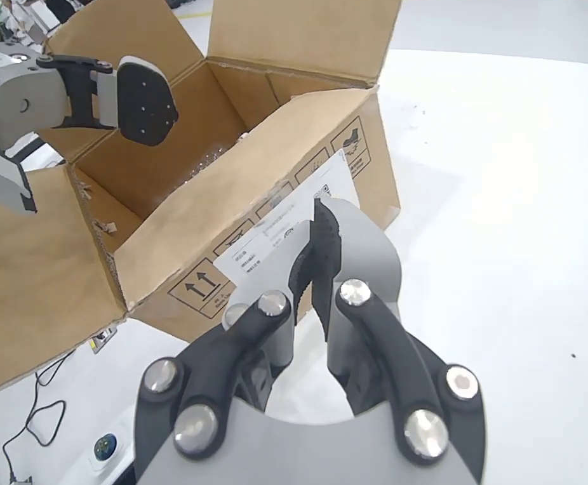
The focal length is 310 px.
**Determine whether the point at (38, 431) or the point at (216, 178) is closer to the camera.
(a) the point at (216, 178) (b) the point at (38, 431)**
a

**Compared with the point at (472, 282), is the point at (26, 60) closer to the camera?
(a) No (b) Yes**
b

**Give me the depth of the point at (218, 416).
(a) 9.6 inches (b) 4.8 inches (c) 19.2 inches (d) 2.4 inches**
d

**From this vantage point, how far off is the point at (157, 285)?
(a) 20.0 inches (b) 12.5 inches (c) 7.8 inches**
c

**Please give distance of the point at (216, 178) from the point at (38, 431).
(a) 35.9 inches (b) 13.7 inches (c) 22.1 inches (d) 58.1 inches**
d

